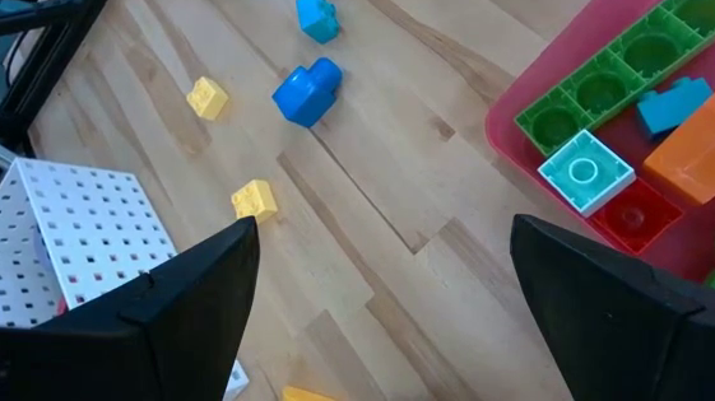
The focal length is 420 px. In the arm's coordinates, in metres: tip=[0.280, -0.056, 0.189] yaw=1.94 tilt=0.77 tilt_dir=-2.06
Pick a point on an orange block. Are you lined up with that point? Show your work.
Orange block: pixel (711, 150)
Where the gripper would land if it went straight down: (529, 246)
Offset right in the picture ≈ 0.091 m
Offset up in the picture ≈ 0.040 m
Picture right, in the arm's axes = (cos(yaw), sin(yaw)) = (cos(1.94), sin(1.94)) = (-0.361, 0.933)
Picture up, in the arm's axes = (-sin(yaw), cos(yaw)) = (-0.933, -0.361)
Move = offset right * picture right + offset up * picture up = 0.091 * (-0.361, 0.933) + 0.040 * (-0.933, -0.361) = (-0.070, 0.070) m
New position = tip + move = (0.280, -0.056) + (-0.070, 0.070) = (0.210, 0.014) m
Distance to move = sqrt((-0.070)^2 + 0.070^2) = 0.099 m
Lined up (within 0.02 m)? 0.099 >= 0.02, so no
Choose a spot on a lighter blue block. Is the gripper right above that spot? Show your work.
Lighter blue block: pixel (584, 171)
Where the gripper would land if it went straight down: (529, 246)
Offset right in the picture ≈ 0.039 m
Offset up in the picture ≈ 0.036 m
Picture right, in the arm's axes = (cos(yaw), sin(yaw)) = (cos(1.94), sin(1.94)) = (-0.361, 0.933)
Picture up, in the arm's axes = (-sin(yaw), cos(yaw)) = (-0.933, -0.361)
Move = offset right * picture right + offset up * picture up = 0.039 * (-0.361, 0.933) + 0.036 * (-0.933, -0.361) = (-0.048, 0.023) m
New position = tip + move = (0.280, -0.056) + (-0.048, 0.023) = (0.232, -0.033) m
Distance to move = sqrt((-0.048)^2 + 0.023^2) = 0.053 m
Lined up (within 0.02 m)? 0.053 >= 0.02, so no
